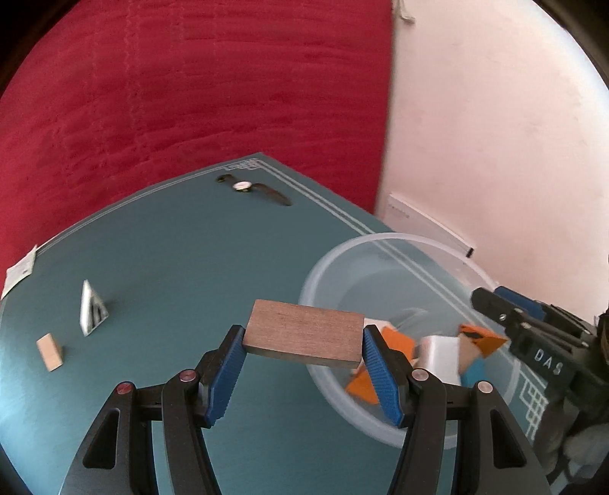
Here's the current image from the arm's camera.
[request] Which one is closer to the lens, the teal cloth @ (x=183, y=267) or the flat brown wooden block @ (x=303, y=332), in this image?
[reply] Closer: the flat brown wooden block
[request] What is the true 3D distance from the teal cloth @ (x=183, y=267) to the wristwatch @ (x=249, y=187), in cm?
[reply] ~20 cm
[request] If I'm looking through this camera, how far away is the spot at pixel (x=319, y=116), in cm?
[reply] 57 cm from the camera.
